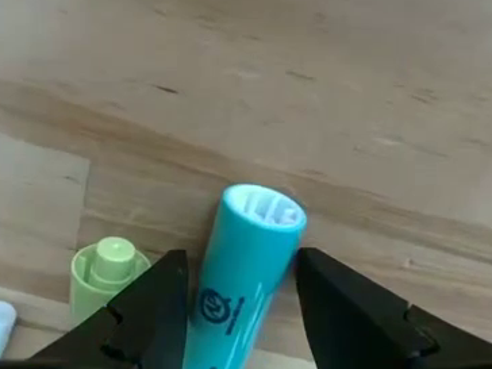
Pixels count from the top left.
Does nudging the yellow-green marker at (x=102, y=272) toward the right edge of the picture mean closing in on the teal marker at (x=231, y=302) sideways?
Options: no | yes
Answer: yes
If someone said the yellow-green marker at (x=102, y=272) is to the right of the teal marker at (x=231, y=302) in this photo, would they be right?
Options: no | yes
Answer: no
